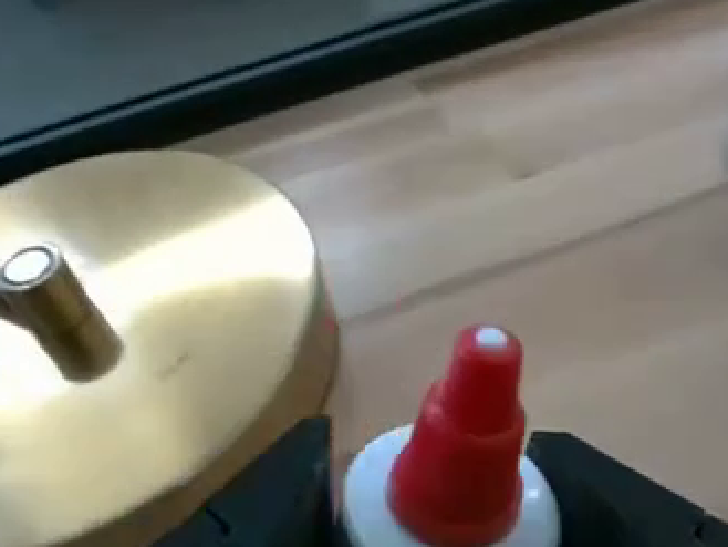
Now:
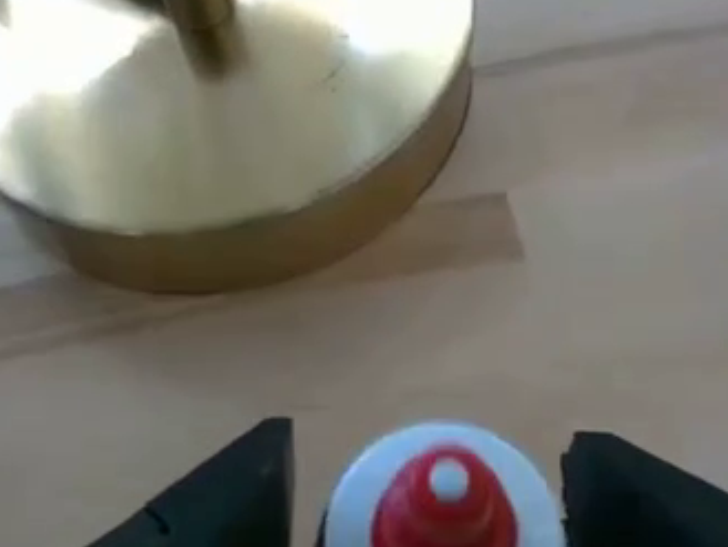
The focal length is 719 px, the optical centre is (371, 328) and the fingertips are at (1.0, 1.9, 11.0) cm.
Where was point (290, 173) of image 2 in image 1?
[173, 448]
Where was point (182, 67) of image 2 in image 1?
[50, 371]
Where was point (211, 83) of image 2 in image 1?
[80, 380]
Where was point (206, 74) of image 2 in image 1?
[75, 373]
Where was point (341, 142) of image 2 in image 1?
[215, 408]
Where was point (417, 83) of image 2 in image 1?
[274, 339]
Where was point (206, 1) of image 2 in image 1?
[61, 308]
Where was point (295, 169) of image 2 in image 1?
[176, 443]
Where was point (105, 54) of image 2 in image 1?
out of view
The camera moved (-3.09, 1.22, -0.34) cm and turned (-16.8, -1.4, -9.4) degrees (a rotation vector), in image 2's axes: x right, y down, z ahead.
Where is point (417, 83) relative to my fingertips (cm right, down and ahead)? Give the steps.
Same point in image 1: (274, 339)
Lens distortion: small
Corrected for the turn = (274, 339) rotated by (16.8, 1.4, 9.4) degrees = (305, 109)
Disparity in x = 305 - 417 = -112 px
Pixels from centre = 305 - 371 = -66 px
Depth = (focal length · move right - pixels from centre · move ahead) / disparity = (719 · (-3.09) - (-66) · (-0.34)) / (-112) = (-2221.71 - 22.44) / (-112) = -2244.15 / (-112) = 20.0 cm
Right of the camera = (x - centre x) · depth / focal length = (417 - 371) · 20.0 / 719 = 1.3 cm
Down from the camera = (y - centre y) · depth / focal length = (83 - 328) · 20.0 / 719 = -6.8 cm
From the fingertips = (right, down, depth) - fingertips = (1.3, -6.8, 20.0) - (1.0, 1.9, 11.0) = (0.3, -8.7, 9.0) cm
Between the fingers? no
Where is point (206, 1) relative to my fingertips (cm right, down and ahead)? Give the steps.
Same point in image 1: (61, 308)
Lens distortion: small
Corrected for the turn = (61, 308) rotated by (16.8, 1.4, 9.4) degrees = (88, 38)
Disparity in x = 88 - 206 = -118 px
Pixels from centre = 88 - 371 = -283 px
Depth = (focal length · move right - pixels from centre · move ahead) / disparity = (719 · (-3.09) - (-283) · (-0.34)) / (-118) = (-2221.71 - 96.22) / (-118) = -2317.93 / (-118) = 19.6 cm
Right of the camera = (x - centre x) · depth / focal length = (206 - 371) · 19.6 / 719 = -4.5 cm
Down from the camera = (y - centre y) · depth / focal length = (1 - 328) · 19.6 / 719 = -8.9 cm
From the fingertips = (right, down, depth) - fingertips = (-4.5, -8.9, 19.6) - (1.0, 1.9, 11.0) = (-5.5, -10.8, 8.6) cm
Between the fingers? no
